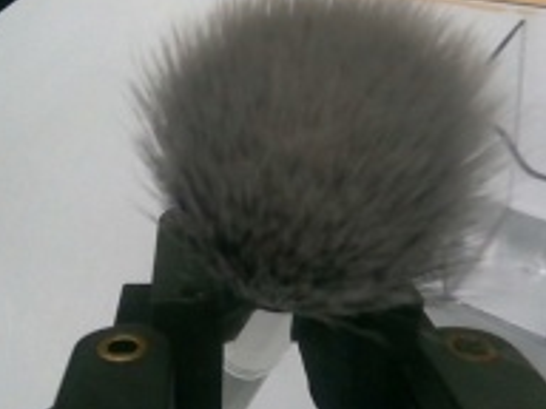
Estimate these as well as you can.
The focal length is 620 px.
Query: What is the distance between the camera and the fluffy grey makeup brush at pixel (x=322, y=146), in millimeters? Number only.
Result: 73
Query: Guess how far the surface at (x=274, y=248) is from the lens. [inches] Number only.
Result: 2.9
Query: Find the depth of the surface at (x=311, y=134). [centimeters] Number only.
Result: 7.3
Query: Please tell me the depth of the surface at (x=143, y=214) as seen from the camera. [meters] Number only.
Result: 0.345
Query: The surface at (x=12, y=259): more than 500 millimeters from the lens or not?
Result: Nope.
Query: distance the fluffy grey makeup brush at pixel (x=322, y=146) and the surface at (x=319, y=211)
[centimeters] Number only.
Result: 0.8
